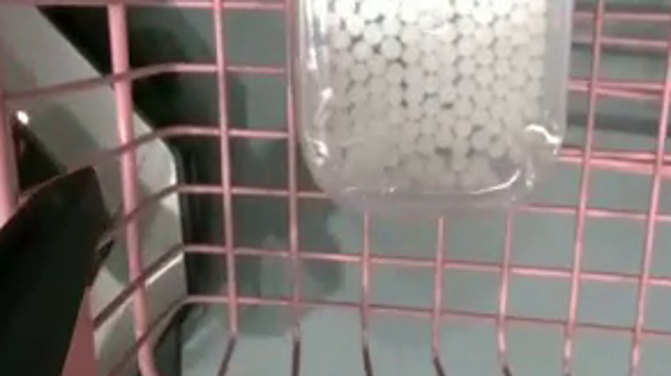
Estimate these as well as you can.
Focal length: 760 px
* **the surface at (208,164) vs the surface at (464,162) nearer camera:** the surface at (464,162)
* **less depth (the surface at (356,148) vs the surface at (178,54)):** the surface at (356,148)
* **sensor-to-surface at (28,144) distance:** 69.8 centimeters
